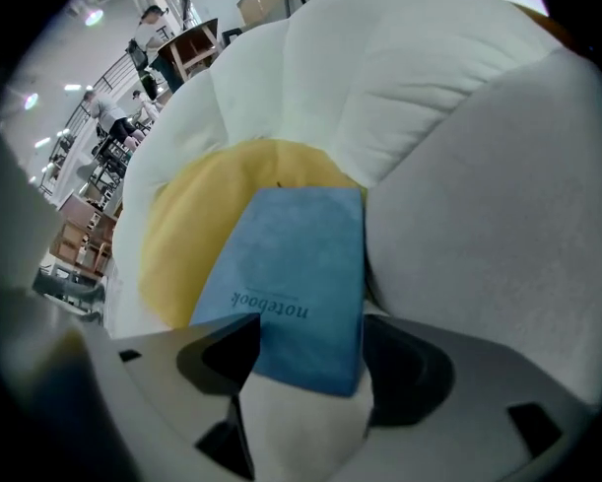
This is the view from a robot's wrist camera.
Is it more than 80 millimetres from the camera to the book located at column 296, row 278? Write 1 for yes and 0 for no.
1
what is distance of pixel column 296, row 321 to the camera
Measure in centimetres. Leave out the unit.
9.5
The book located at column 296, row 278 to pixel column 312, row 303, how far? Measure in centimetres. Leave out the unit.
2.2
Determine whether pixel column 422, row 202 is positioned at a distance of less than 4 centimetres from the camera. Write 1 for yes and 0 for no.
0
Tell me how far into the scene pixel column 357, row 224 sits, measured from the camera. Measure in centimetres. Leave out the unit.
13.3
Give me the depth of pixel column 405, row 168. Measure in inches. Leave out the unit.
3.8
